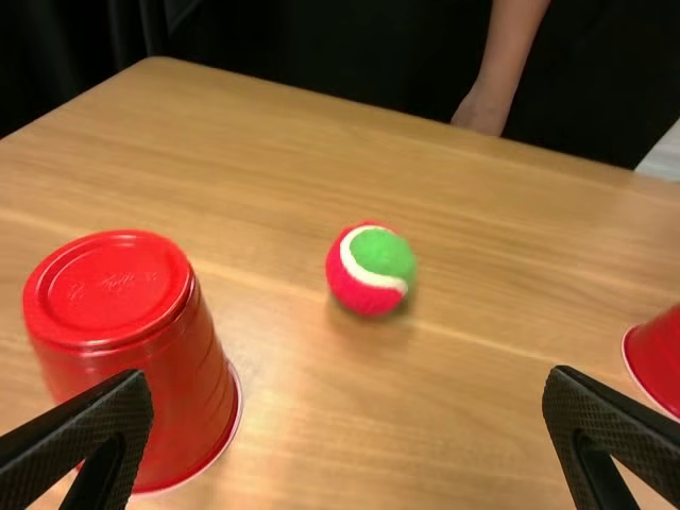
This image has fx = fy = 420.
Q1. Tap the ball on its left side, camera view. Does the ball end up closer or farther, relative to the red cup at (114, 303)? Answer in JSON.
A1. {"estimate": "farther"}

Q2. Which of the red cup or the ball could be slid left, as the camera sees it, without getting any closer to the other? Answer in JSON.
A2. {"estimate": "the red cup"}

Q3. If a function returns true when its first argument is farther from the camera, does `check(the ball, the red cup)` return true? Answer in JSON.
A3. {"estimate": "yes"}

